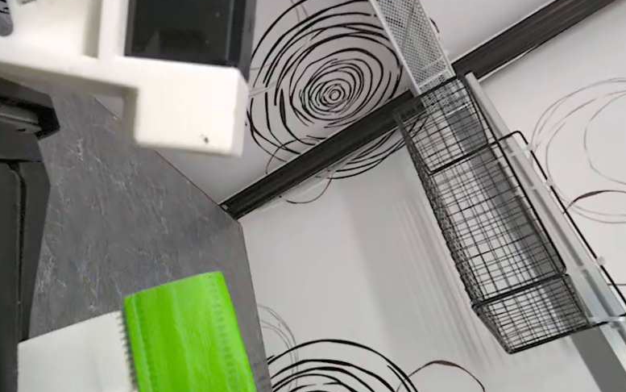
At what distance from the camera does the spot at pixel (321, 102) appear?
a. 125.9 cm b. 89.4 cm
b
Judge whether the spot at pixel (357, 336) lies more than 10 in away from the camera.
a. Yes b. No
a
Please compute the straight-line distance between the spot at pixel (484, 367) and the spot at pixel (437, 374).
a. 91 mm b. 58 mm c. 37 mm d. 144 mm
b
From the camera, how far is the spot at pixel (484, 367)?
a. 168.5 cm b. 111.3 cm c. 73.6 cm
c
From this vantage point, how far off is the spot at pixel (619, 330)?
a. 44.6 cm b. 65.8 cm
b
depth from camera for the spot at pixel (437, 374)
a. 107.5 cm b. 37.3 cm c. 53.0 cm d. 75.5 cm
d
